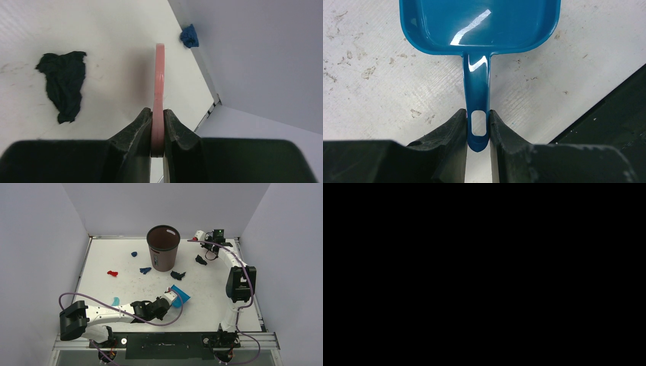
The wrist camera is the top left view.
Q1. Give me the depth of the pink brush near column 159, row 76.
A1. ~0.147 meters

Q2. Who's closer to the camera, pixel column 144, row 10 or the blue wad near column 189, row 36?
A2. Pixel column 144, row 10

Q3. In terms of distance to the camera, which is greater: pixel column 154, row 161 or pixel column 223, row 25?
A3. Pixel column 154, row 161

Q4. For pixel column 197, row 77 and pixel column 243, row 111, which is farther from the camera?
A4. Pixel column 243, row 111

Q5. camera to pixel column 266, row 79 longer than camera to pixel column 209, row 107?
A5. No

